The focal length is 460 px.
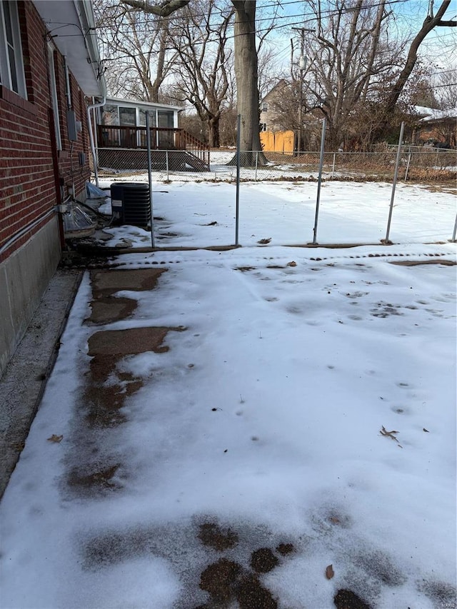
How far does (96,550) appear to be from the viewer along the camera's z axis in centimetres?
178

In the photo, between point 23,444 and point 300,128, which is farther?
point 300,128

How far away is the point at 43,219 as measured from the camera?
5051 millimetres

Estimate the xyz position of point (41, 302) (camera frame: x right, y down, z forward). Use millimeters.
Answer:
(-1824, -21, 4492)

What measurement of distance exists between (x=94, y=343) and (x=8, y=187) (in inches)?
55.6

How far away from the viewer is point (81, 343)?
3631 millimetres

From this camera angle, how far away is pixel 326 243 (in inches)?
287

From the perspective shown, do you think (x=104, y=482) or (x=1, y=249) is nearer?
(x=104, y=482)

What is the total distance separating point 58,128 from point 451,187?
16.3m

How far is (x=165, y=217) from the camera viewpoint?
973 centimetres

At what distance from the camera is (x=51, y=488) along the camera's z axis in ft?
6.89

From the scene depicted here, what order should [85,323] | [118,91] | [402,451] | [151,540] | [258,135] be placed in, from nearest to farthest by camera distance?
[151,540] < [402,451] < [85,323] < [258,135] < [118,91]

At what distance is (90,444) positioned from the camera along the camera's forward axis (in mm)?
2436

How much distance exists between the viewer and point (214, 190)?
1518cm

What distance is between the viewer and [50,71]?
7.12 m

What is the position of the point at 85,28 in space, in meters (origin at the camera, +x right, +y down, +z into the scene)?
(-2.04, -3.93, 6.55)

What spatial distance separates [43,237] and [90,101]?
16442 millimetres

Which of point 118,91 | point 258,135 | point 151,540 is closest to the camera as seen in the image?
point 151,540

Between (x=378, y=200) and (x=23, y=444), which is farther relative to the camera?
(x=378, y=200)

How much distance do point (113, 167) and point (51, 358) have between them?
21.4 meters

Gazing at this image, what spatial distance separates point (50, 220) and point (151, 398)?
3553 mm

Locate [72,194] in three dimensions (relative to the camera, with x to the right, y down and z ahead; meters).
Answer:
(-2.69, -1.90, 7.94)

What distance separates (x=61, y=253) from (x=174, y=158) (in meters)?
18.0
